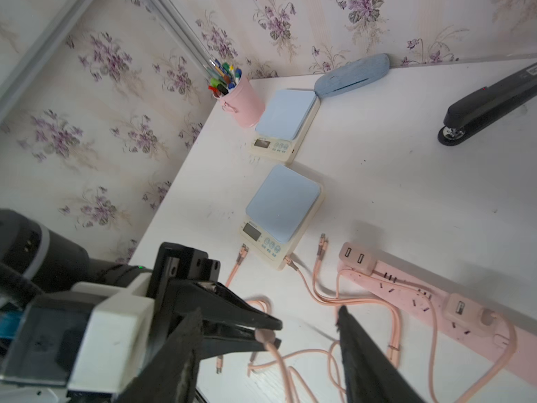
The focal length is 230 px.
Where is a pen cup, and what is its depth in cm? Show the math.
Position in the image: (242, 103)
Edges: (232, 115), (256, 94)
Size in pixels = √((256 − 232)² + (115 − 94)²) = 32 px
True size ≈ 8.2 cm
Distance = focal length × true size / size in pixels = 230 × 8.2 / 32 = 58.9 cm
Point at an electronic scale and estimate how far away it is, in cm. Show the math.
Position in the image: (281, 208)
Edges: (257, 251), (301, 175)
Size in pixels = √((301 − 257)² + (251 − 175)²) = 88 px
True size ≈ 16.4 cm
Distance = focal length × true size / size in pixels = 230 × 16.4 / 88 = 42.9 cm
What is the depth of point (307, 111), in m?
0.528
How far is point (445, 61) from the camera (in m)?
0.467
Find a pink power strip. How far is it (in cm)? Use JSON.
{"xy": [534, 363], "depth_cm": 25.1}
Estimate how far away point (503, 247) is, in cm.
30.1
